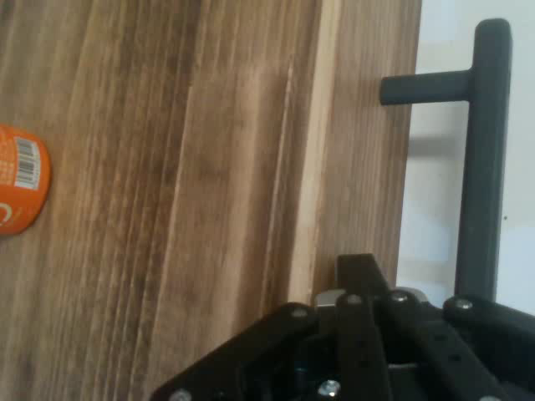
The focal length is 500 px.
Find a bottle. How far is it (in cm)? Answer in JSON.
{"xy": [22, 188], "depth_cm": 23.4}
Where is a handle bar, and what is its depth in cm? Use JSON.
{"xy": [485, 167], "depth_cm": 20.6}
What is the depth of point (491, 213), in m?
0.203
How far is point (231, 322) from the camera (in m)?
0.185
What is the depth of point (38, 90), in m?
0.266
